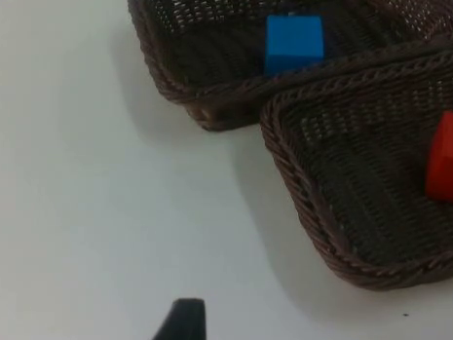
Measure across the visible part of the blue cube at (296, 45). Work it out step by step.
Real span ≈ 5.1 cm
Edge pixels: (265, 45), (323, 45)
Span in pixels = 323 - 265 = 58 px
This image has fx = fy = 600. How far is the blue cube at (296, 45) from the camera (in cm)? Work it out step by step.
Distance from the camera = focal length × real span / span in pixels = 600 × 5.1 / 58 = 52.8 cm
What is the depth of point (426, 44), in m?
0.52
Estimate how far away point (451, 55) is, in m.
0.51
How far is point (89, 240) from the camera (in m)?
0.48
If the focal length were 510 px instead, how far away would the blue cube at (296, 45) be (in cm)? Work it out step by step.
Distance from the camera = focal length × real span / span in pixels = 510 × 5.1 / 58 = 44.8 cm
